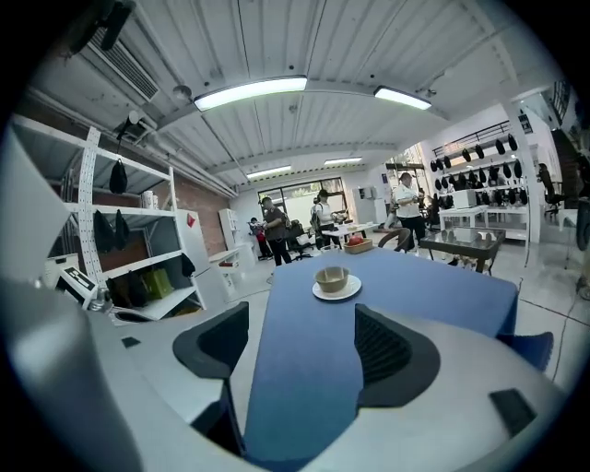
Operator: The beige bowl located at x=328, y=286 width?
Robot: ~4.0in.
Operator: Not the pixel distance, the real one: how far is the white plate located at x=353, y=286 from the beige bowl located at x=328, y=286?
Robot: ~3.2in.
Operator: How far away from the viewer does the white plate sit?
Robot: ~15.8in.
